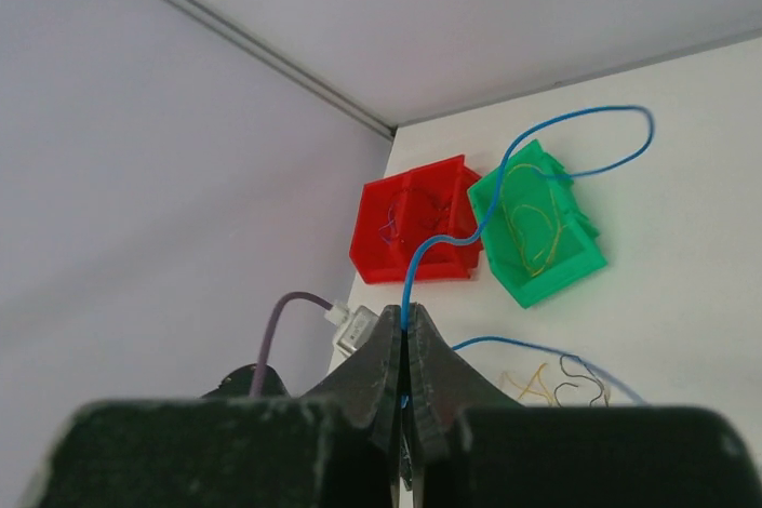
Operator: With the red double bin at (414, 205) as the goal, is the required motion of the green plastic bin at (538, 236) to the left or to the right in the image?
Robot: left
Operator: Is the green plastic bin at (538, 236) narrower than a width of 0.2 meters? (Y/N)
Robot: Y
